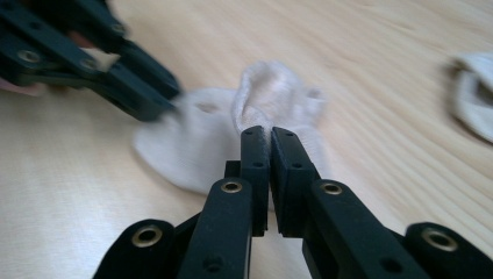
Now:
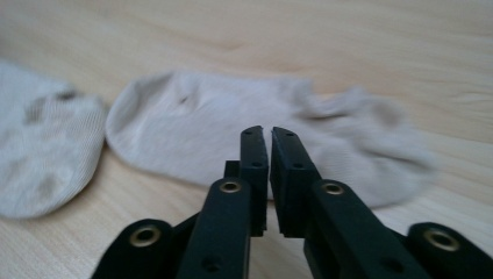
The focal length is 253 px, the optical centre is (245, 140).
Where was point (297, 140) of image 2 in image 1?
on the gripper
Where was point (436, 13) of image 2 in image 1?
out of view
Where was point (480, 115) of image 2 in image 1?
out of view
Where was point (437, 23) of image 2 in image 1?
out of view
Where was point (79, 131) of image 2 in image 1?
hidden
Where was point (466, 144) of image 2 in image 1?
out of view
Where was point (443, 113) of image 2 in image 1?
out of view
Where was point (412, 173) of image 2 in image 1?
out of view
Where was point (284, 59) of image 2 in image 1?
out of view
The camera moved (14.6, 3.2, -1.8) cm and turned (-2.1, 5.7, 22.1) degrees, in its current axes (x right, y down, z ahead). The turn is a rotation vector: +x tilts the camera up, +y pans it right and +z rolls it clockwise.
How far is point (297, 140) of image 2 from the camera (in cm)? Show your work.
Match in image 1: it moves with the camera, so can't triangulate
Depth ≈ 9.5 cm
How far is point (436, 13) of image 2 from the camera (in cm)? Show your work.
Match in image 1: out of view, so can't triangulate
Depth ≈ 20.0 cm
